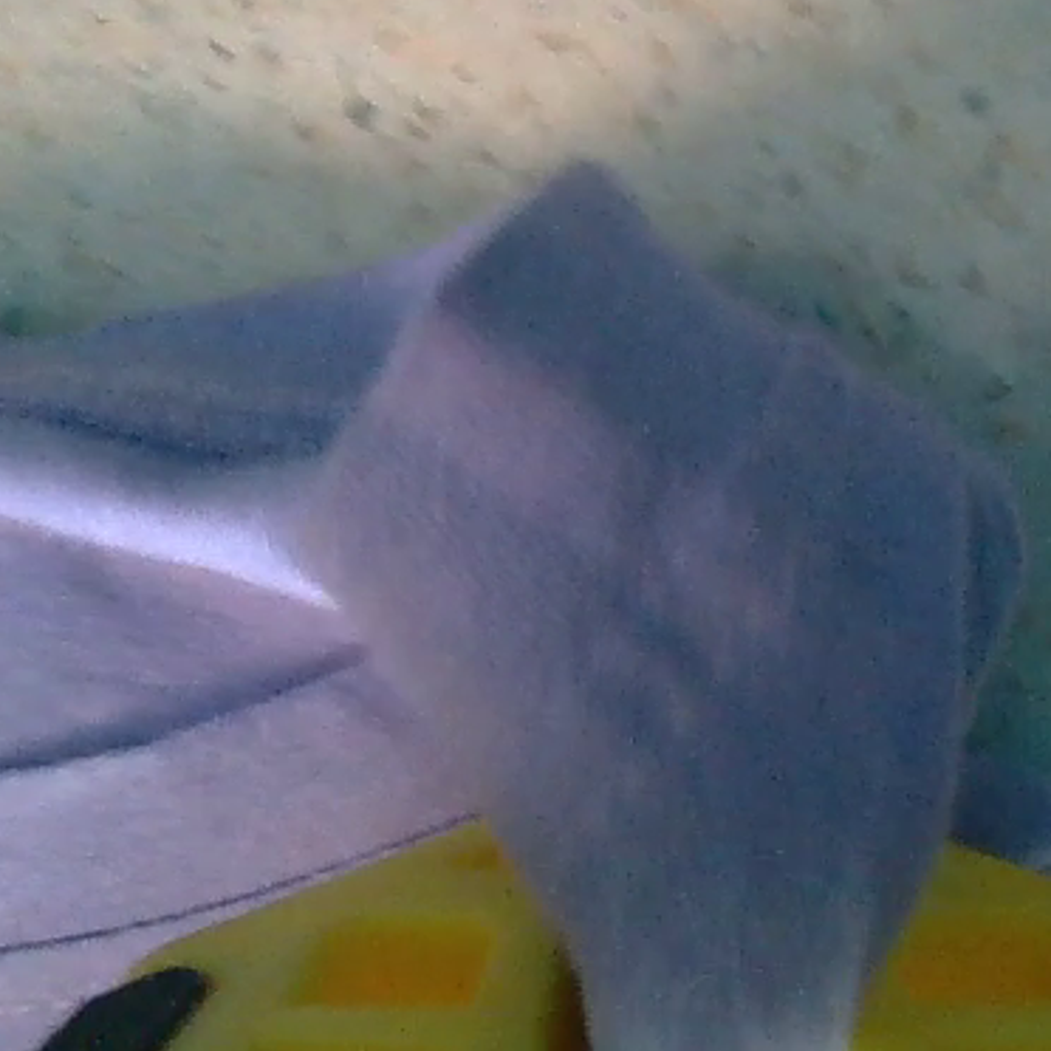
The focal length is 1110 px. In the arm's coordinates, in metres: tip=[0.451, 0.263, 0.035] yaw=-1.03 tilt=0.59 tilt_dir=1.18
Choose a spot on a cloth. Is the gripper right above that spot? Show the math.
Cloth: at (162, 614)
Spot straight below the gripper: (681, 851)
Error right in the picture ≈ -0.064 m
Error up in the picture ≈ 0.016 m
Picture right, in the arm's axes = (cos(yaw), sin(yaw)) = (cos(-1.03), sin(-1.03)) = (0.515, -0.857)
Picture up, in the arm's axes = (-sin(yaw), cos(yaw)) = (0.857, 0.515)
Move = error right × picture right + error up × picture up = -0.064 × (0.515, -0.857) + 0.016 × (0.857, 0.515) = (-0.019, 0.063) m
Goal = tip + move = (0.451, 0.263) + (-0.019, 0.063) = (0.432, 0.326) m
Length of the move = √((-0.019)² + 0.063²) = 0.066 m
Lined up (within 0.02 m)? 0.066 ≥ 0.02, so no
